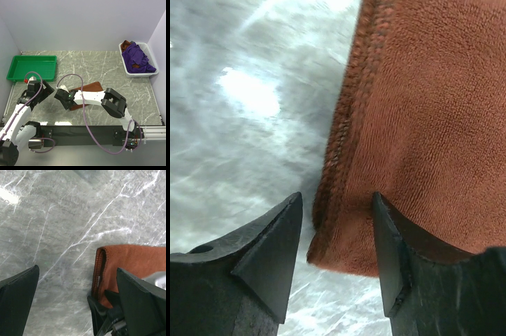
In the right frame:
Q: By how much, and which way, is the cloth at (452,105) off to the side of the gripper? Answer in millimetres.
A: 55 mm right
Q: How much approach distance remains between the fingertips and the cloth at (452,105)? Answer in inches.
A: 0.9 in
